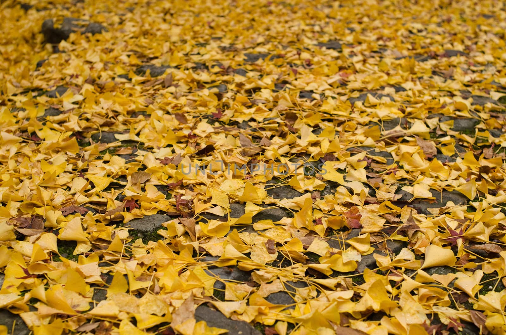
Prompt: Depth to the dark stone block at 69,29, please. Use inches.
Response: 92.3 inches

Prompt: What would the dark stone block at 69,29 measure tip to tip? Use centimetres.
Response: 27.0 centimetres

